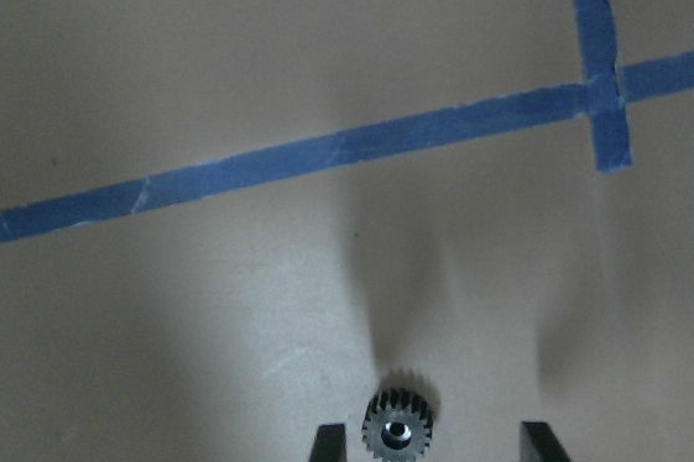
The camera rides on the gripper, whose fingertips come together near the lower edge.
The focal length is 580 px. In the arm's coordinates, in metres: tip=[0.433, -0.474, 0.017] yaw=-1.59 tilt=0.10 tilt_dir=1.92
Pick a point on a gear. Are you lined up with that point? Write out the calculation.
Gear: at (400, 420)
Where the gripper would land: (433, 423)
Offset right in the image ≈ -0.010 m
Offset up in the image ≈ 0.002 m
Image right, in the arm's axes = (cos(yaw), sin(yaw)) = (cos(-1.59), sin(-1.59)) = (-0.019, -1.000)
Image up, in the arm's axes = (-sin(yaw), cos(yaw)) = (1.000, -0.019)
Move = offset right × image right + offset up × image up = -0.010 × (-0.019, -1.000) + 0.002 × (1.000, -0.019) = (0.002, 0.010) m
New position = tip + move = (0.433, -0.474) + (0.002, 0.010) = (0.435, -0.464) m
Length of the move = √(0.002² + 0.010²) = 0.010 m
Lined up (within 0.02 m)? 0.010 < 0.02, so yes
